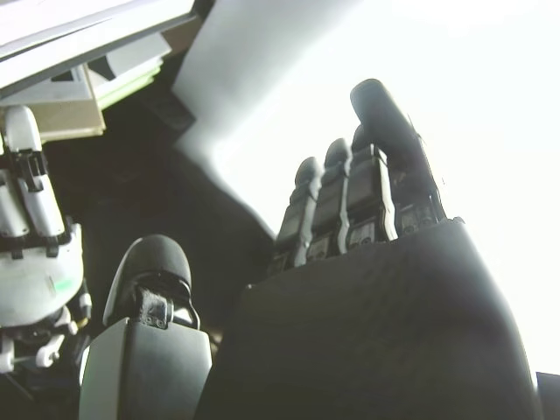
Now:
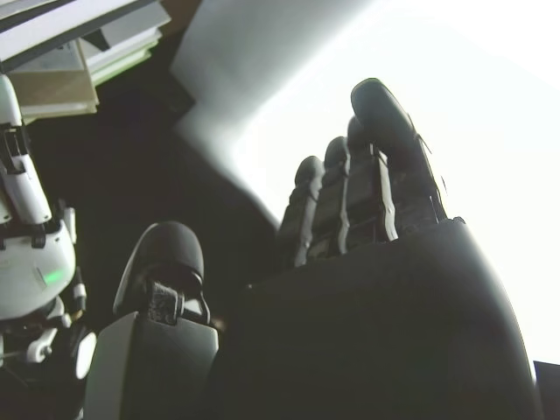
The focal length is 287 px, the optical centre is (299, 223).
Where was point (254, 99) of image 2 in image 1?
[251, 116]
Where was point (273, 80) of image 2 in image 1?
[269, 98]
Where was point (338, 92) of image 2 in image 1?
[329, 108]
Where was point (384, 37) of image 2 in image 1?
[370, 58]
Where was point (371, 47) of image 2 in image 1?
[359, 67]
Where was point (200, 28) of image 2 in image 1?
[200, 51]
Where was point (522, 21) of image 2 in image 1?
[496, 41]
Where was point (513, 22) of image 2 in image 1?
[487, 42]
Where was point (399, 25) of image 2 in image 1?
[383, 47]
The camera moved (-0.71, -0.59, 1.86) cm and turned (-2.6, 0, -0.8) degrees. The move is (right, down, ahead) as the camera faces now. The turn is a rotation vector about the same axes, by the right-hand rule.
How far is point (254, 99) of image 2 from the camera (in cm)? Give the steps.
Match in image 1: (251, 116)
Lens distortion: small
Without the rotation = (251, 116) rotated by (2.6, 0, 0.8) degrees = (252, 100)
Shift in x = 252 - 254 = -2 px, too small to triangulate
Depth ~ 50.5 cm
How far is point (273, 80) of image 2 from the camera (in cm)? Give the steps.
Match in image 1: (269, 98)
Lens distortion: small
Without the rotation = (269, 98) rotated by (2.6, 0, 0.8) degrees = (270, 82)
Shift in x = 270 - 273 = -3 px, too small to triangulate
Depth ~ 45.9 cm
